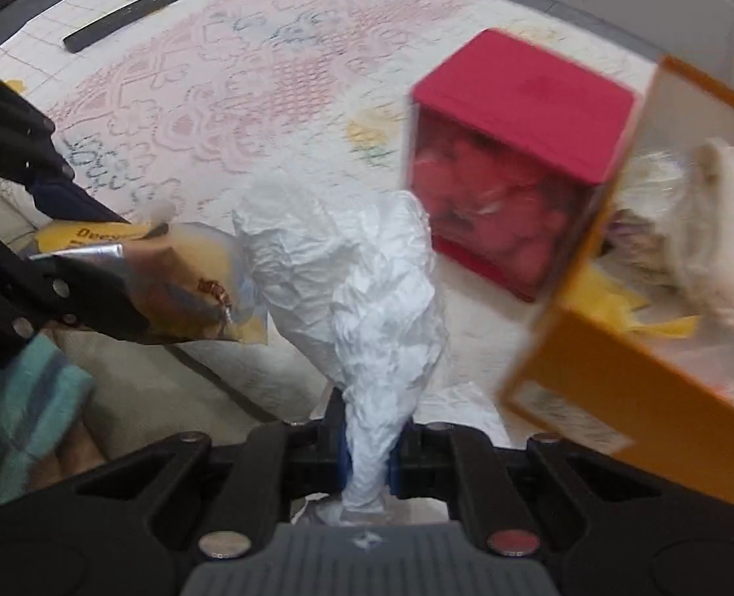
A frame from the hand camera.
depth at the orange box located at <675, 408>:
0.185 m
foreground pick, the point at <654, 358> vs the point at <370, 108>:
the point at <654, 358>
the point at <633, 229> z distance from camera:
0.299 m
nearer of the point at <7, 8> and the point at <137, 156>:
the point at <137, 156>
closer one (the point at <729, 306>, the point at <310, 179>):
the point at <729, 306>
